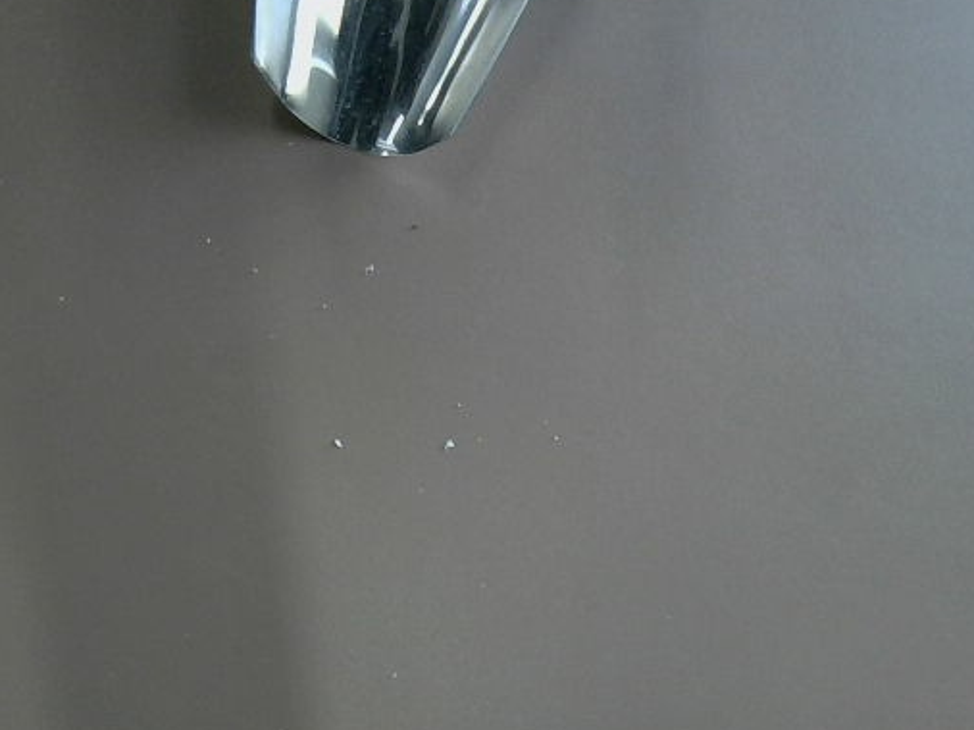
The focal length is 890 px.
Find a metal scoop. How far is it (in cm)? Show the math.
Pixel: (387, 16)
Opposite edges: (253, 32), (511, 32)
Apparent size = 511 - 253 = 258 px
Physical size: about 8.2 cm
Depth = focal length * physical size / apparent size = 890 * 8.2 / 258 = 28.3 cm
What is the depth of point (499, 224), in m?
0.314
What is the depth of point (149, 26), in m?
0.302
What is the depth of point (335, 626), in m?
0.326
